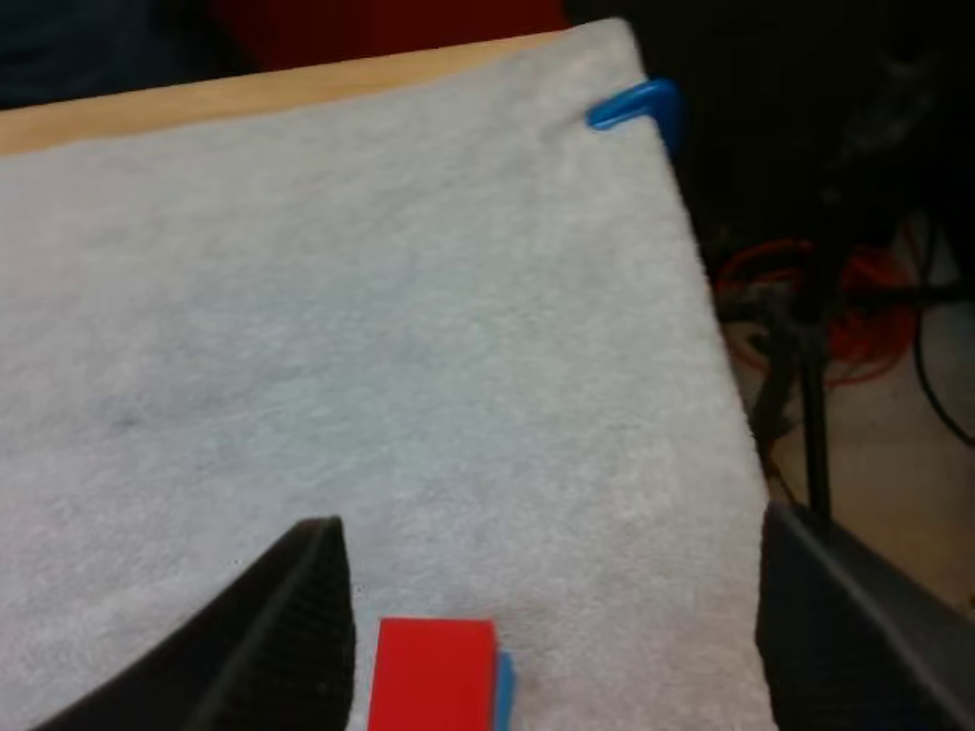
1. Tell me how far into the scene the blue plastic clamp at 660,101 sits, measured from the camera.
The blue plastic clamp at 660,101 sits about 0.554 metres away.
